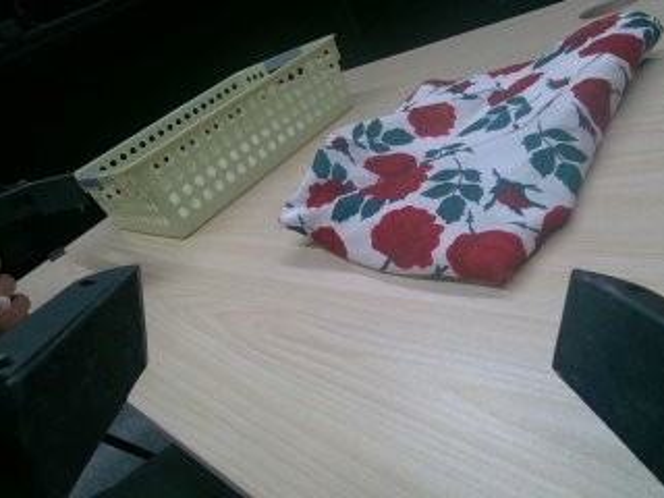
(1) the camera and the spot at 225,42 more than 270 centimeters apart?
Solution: No
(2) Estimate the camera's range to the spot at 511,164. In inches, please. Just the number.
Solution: 9.0
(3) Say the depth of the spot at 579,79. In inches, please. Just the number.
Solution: 10.4
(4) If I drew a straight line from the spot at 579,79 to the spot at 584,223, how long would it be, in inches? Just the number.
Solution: 4.1
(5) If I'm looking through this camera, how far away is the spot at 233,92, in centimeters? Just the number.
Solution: 64.9
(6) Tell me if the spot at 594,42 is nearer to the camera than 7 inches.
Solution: No
